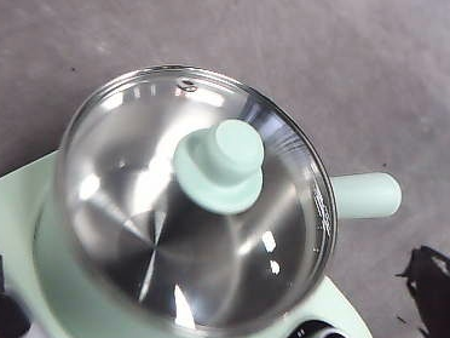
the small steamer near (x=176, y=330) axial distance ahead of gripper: 98 millimetres
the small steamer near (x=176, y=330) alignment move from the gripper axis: left: 15 millimetres, down: 99 millimetres
